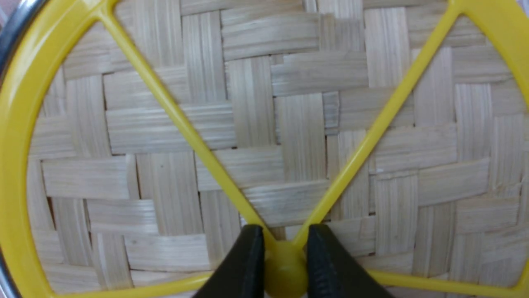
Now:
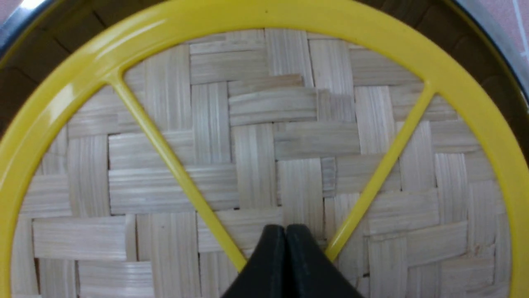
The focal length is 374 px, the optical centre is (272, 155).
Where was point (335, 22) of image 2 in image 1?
out of view
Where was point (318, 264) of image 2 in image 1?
on the gripper
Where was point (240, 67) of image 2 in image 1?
out of view
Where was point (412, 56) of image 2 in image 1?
out of view
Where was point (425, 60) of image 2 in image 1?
out of view
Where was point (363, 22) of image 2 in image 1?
out of view
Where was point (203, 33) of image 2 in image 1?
out of view
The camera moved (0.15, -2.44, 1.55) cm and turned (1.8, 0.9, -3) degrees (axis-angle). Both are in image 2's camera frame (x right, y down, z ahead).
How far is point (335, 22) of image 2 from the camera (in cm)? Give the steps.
Same point in image 1: out of view, so can't triangulate
Depth ≈ 13.2 cm
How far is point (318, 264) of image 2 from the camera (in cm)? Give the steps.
Same point in image 1: it moves with the camera, so can't triangulate
Depth ≈ 8.9 cm
